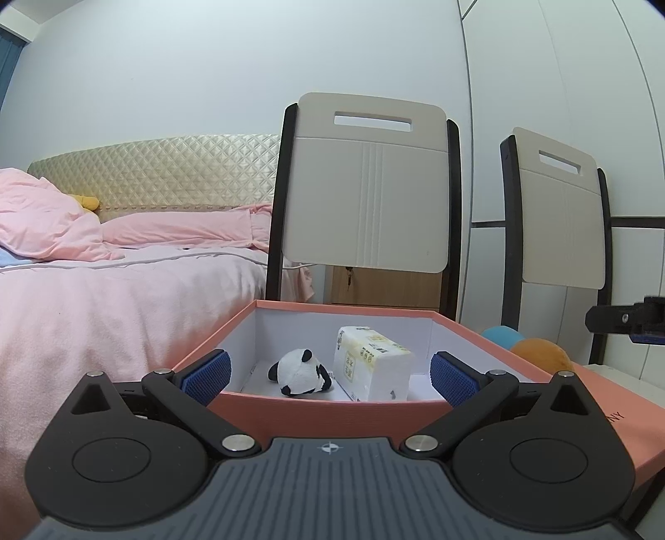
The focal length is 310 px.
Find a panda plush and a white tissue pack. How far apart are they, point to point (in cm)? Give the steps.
Panda plush: at (297, 373), depth ≈ 38.2 cm
White tissue pack: at (372, 364), depth ≈ 36.0 cm
Gap across the image ≈ 9.3 cm
Depth gap = 38.2 - 36.0 = 2.2 cm
Distance = √(gap across the image² + depth gap²) = √(9.3² + 2.2²) = 9.6 cm
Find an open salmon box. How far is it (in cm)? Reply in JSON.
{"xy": [316, 409], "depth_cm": 17.4}
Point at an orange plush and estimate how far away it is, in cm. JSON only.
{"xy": [538, 353], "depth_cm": 31.0}
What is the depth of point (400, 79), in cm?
131.8
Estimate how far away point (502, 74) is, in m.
1.004
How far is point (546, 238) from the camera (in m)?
0.531
